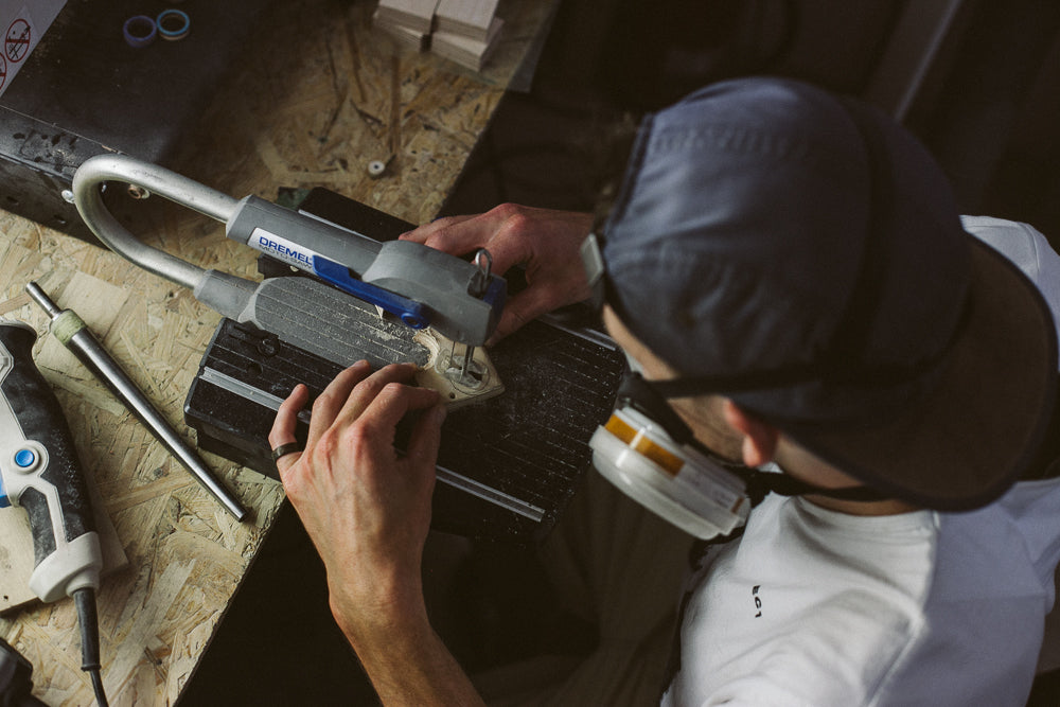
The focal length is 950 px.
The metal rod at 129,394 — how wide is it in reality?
0.6 in

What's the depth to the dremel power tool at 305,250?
25.1 in

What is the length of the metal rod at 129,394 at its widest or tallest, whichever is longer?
9.4 in

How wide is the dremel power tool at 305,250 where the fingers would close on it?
3.4 in

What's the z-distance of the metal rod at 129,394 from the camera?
28.0 in

